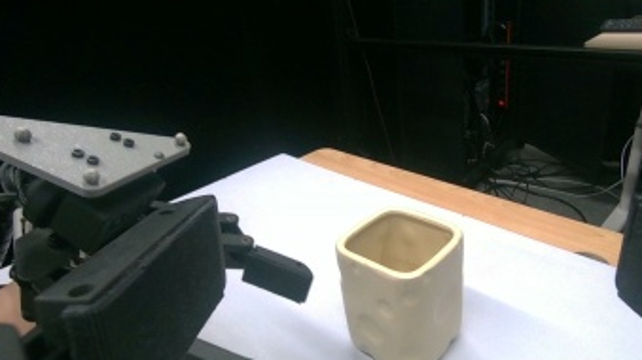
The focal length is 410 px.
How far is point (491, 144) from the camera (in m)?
2.112
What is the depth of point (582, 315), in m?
0.374
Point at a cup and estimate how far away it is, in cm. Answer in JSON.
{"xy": [402, 288], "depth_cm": 28.0}
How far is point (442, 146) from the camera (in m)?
1.802
